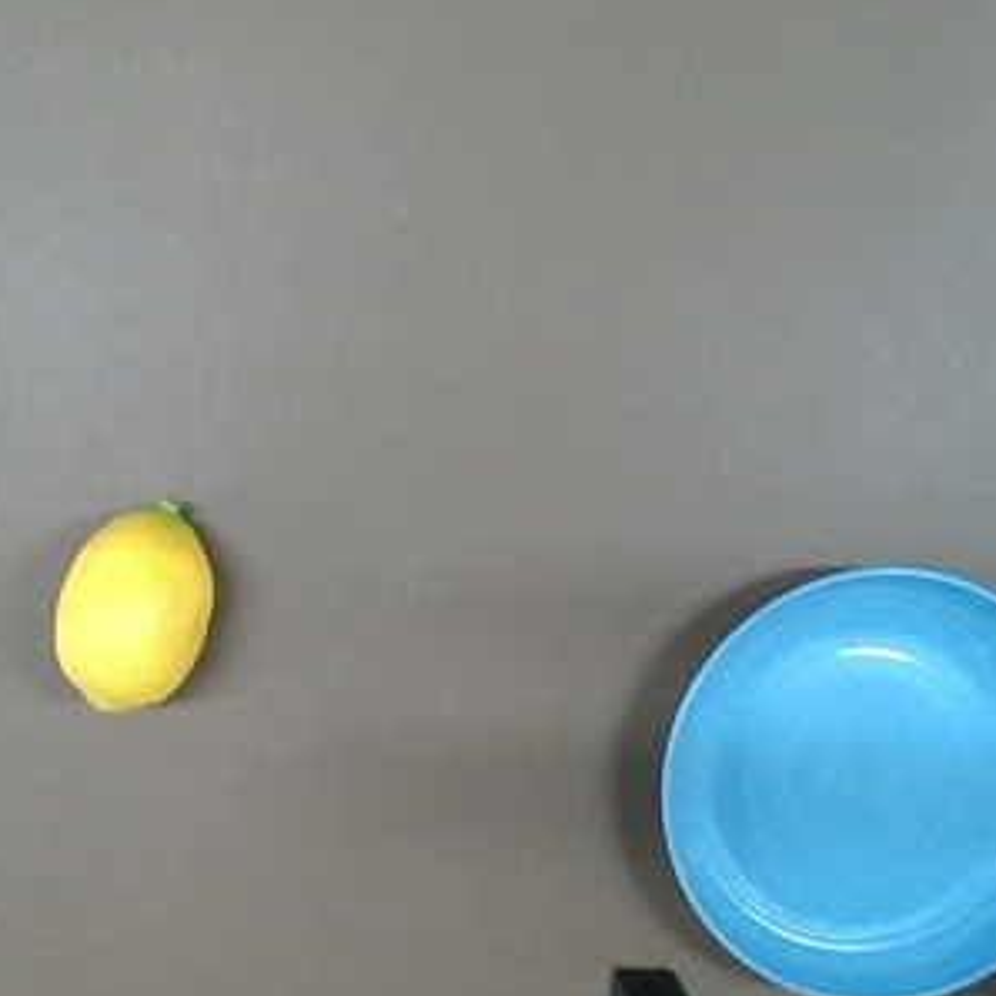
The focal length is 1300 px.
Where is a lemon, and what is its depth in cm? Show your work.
Position in the image: (135, 609)
Edge pixels: (133, 513), (133, 706)
Size in the image = 706 - 513 = 193 px
True size ≈ 8.1 cm
Distance from the camera = focal length * true size / size in the image = 1300 * 8.1 / 193 = 54.6 cm
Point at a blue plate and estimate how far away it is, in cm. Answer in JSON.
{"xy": [884, 760], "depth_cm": 58.8}
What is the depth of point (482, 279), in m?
0.580
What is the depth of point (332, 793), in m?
0.598
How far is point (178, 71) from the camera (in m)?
0.572
